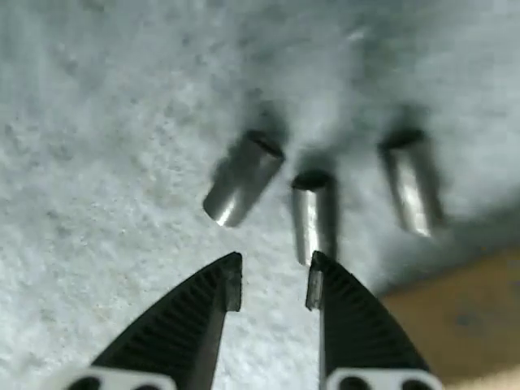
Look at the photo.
The longest side of the dark metal sleeve at 255,162 is approximately four centimetres.
From where the picture was taken, the dark metal sleeve at 255,162 is about thirteen centimetres away.
